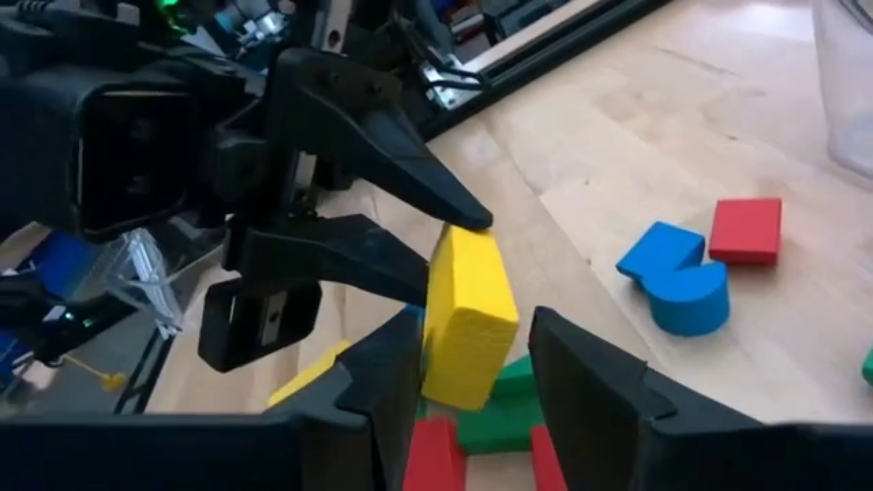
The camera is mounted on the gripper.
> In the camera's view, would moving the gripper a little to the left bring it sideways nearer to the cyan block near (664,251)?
No
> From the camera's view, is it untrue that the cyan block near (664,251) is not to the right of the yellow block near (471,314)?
Yes
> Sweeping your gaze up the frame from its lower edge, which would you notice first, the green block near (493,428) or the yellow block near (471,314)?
The green block
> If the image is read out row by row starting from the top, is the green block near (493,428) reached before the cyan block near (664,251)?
No
